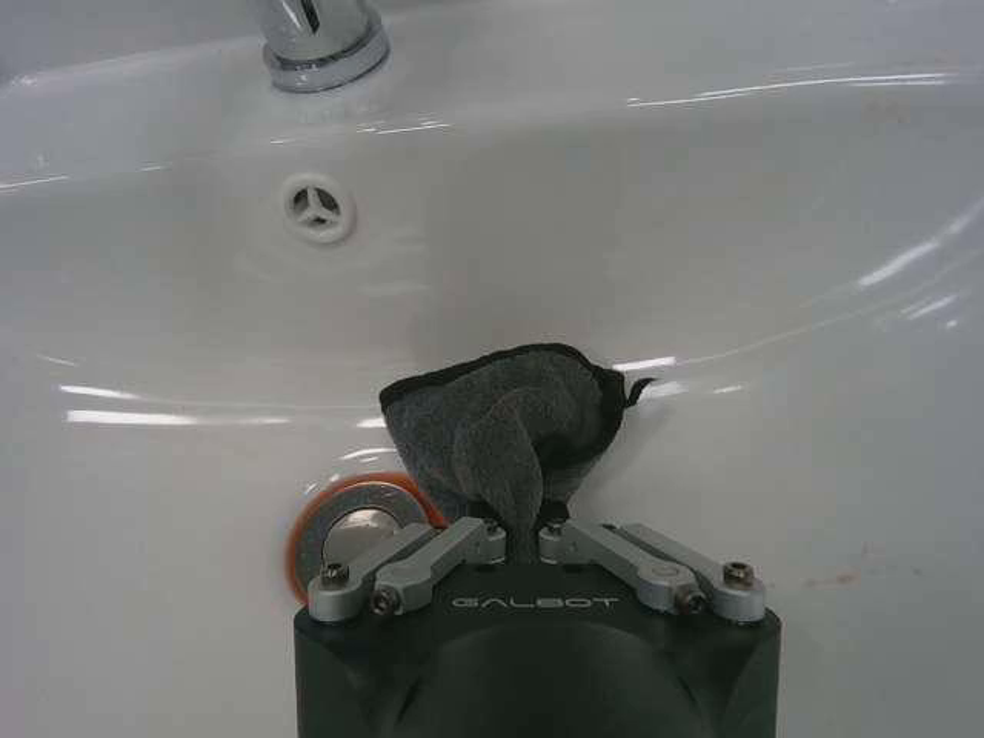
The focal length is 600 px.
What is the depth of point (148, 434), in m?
0.269
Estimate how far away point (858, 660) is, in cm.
18.5
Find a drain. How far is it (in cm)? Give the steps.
Location: (319, 208)
Opposite edges: (283, 209), (354, 209)
Apparent span = 354 - 283 = 71 px
Actual span ≈ 2.7 cm
Distance from the camera = focal length × actual span / apparent span = 600 × 2.7 / 71 = 22.8 cm
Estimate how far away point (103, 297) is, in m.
0.252
